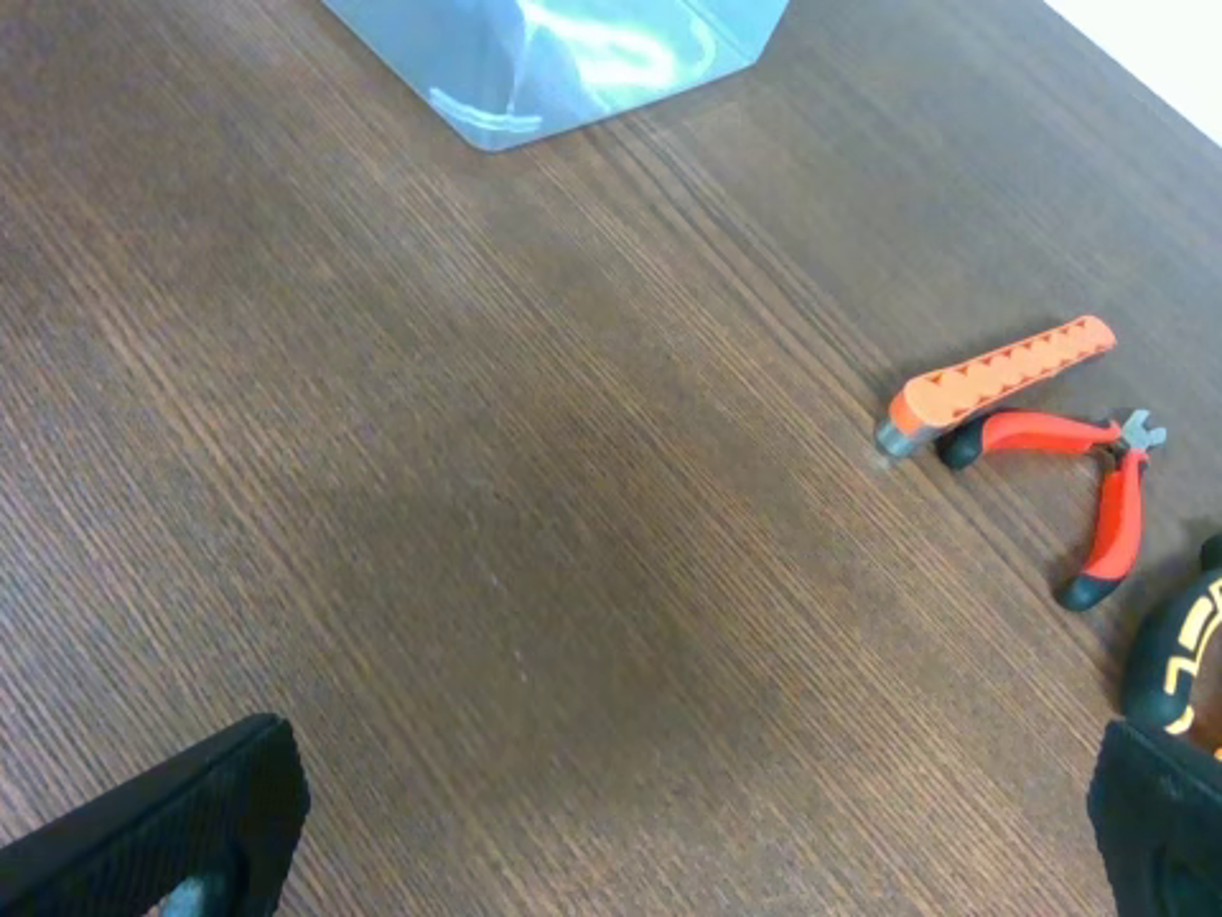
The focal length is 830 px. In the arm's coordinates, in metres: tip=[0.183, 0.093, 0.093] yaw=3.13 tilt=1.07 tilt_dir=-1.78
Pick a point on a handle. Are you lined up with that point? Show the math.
Handle: pixel (1006, 431)
Spot straight below the gripper: (522, 878)
Gap right in the picture ≈ 0.147 m
Gap up in the picture ≈ 0.145 m
Picture right, in the arm's axes = (cos(yaw), sin(yaw)) = (cos(3.13), sin(3.13)) = (-1.000, 0.012)
Picture up, in the arm's axes = (-sin(yaw), cos(yaw)) = (-0.012, -1.000)
Move = gap right × picture right + gap up × picture up = 0.147 × (-1.000, 0.012) + 0.145 × (-0.012, -1.000) = (-0.149, -0.143) m
Goal = tip + move = (0.183, 0.093) + (-0.149, -0.143) = (0.034, -0.050) m
Length of the move = √((-0.149)² + (-0.143)²) = 0.207 m
Lined up (within 0.02 m)? 0.207 ≥ 0.02, so no
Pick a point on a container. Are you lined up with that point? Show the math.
Container: pixel (525, 67)
Spot straight below the gripper: (522, 878)
Gap right in the picture ≈ -0.035 m
Gap up in the picture ≈ 0.226 m
Picture right, in the arm's axes = (cos(yaw), sin(yaw)) = (cos(3.13), sin(3.13)) = (-1.000, 0.012)
Picture up, in the arm's axes = (-sin(yaw), cos(yaw)) = (-0.012, -1.000)
Move = gap right × picture right + gap up × picture up = -0.035 × (-1.000, 0.012) + 0.226 × (-0.012, -1.000) = (0.032, -0.226) m
Goal = tip + move = (0.183, 0.093) + (0.032, -0.226) = (0.215, -0.133) m
Length of the move = √(0.032² + (-0.226)²) = 0.228 m
Lined up (within 0.02 m)? 0.228 ≥ 0.02, so no
